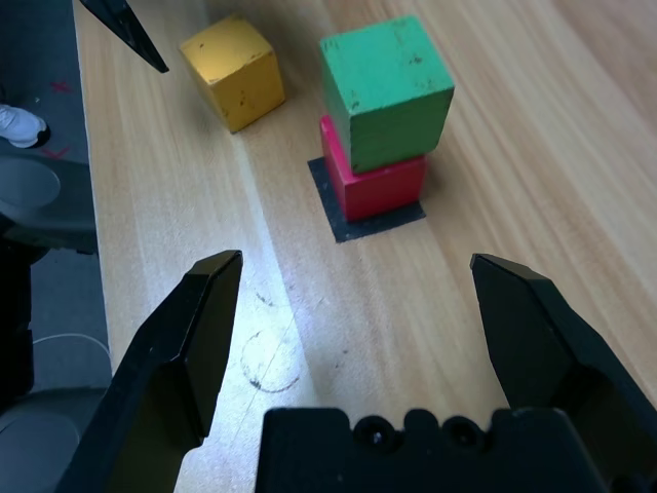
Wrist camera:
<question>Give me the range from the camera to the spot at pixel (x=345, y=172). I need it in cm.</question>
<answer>Roughly 18.4 cm.</answer>
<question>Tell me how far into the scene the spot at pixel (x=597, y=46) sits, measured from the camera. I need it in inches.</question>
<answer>Roughly 9.8 in.</answer>
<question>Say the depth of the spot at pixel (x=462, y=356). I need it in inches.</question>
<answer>Roughly 7.3 in.</answer>
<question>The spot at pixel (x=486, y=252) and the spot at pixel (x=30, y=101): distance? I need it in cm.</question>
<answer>Roughly 156.9 cm.</answer>
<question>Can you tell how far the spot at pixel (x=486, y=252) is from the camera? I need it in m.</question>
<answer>Roughly 0.206 m.</answer>
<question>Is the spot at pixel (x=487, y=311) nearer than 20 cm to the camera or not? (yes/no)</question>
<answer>Yes.</answer>
